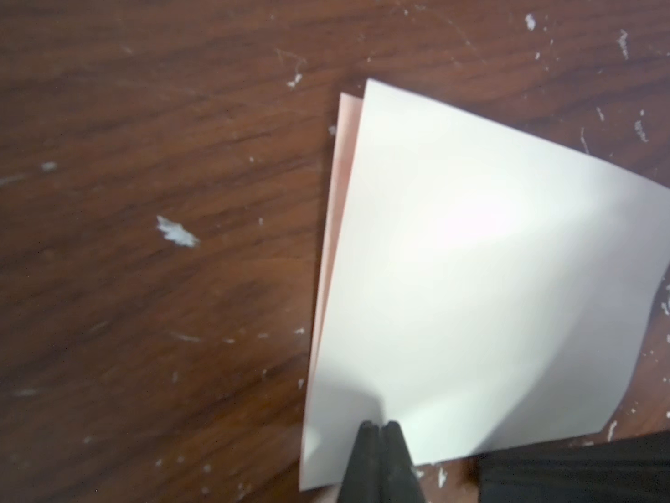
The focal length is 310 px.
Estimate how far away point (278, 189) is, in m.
0.080
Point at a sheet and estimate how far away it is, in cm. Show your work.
Location: (507, 247)
Edges: (422, 463), (535, 137)
Apparent size = sqrt((535 - 422)^2 + (463 - 137)^2) = 345 px
Actual size ≈ 11.0 cm
Distance from the camera = focal length * actual size / apparent size = 310 * 11.0 / 345 = 9.9 cm
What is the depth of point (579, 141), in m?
0.126
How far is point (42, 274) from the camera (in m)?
0.063
